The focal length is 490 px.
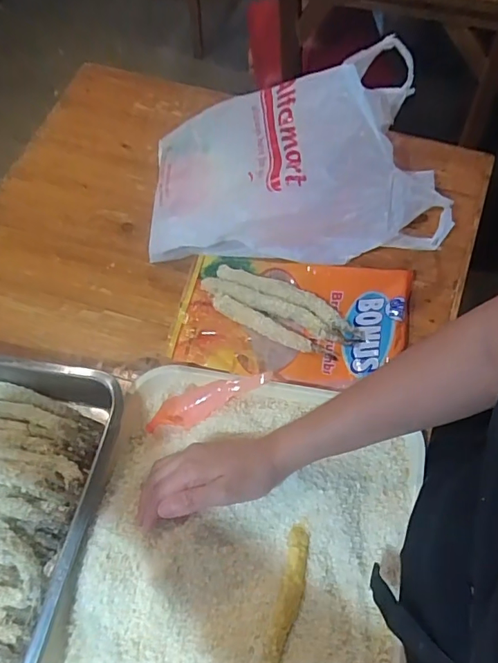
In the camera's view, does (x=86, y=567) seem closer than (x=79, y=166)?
Yes

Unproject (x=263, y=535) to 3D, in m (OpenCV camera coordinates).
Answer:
(0.014, 0.190, 0.433)

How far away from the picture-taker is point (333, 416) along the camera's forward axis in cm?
40.5

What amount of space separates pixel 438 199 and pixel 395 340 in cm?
16.7

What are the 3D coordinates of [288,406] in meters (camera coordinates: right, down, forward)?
(0.043, 0.079, 0.500)

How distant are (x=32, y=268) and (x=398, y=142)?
1.623ft

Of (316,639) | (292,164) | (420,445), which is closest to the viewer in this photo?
(316,639)

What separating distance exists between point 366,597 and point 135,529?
0.22m

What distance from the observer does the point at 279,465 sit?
0.41m

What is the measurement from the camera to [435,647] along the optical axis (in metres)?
0.30

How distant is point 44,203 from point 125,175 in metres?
0.11

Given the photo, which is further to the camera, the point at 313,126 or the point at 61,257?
the point at 61,257

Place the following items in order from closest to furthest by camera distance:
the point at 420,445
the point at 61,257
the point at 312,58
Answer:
the point at 420,445 < the point at 61,257 < the point at 312,58

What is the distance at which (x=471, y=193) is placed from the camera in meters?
0.63

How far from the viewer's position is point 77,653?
0.41 meters

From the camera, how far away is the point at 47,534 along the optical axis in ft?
1.49

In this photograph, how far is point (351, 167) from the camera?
20.91 inches

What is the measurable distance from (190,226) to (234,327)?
0.404 ft

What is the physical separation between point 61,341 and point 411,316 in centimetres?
39.8

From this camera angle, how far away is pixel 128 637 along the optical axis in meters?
0.40

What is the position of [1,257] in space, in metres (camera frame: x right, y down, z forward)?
(-0.290, -0.083, 0.629)

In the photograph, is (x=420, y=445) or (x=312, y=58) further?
(x=312, y=58)

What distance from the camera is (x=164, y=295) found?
59.5 cm
